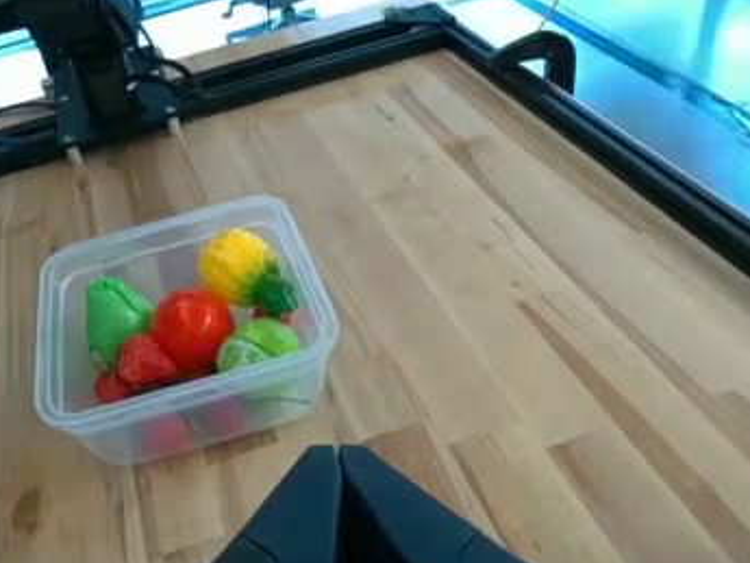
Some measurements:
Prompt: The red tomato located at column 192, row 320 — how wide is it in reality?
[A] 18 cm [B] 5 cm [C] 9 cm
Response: B

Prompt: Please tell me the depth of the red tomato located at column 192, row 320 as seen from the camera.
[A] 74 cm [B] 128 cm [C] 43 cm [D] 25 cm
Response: C

